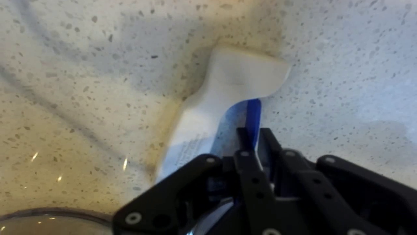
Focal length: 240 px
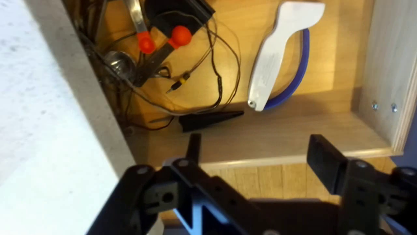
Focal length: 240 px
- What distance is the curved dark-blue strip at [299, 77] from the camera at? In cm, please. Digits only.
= 31.2
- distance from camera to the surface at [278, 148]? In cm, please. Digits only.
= 29.4
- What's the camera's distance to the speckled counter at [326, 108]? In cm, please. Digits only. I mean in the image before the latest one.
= 18.1
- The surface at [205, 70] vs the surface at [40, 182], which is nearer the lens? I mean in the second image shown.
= surface at [40, 182]
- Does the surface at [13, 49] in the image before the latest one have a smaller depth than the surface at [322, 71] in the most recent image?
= yes
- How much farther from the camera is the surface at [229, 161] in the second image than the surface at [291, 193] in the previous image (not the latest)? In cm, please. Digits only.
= 18.8
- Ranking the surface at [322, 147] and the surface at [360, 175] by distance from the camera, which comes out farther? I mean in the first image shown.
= surface at [322, 147]
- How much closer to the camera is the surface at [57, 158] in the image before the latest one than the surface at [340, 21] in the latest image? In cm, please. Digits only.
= 11.3
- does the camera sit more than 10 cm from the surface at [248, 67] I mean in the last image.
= yes
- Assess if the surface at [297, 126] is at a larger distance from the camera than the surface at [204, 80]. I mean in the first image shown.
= yes
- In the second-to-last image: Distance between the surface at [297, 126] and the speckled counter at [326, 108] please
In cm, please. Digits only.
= 2.4
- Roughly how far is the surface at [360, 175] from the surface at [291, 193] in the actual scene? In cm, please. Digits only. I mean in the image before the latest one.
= 3.2
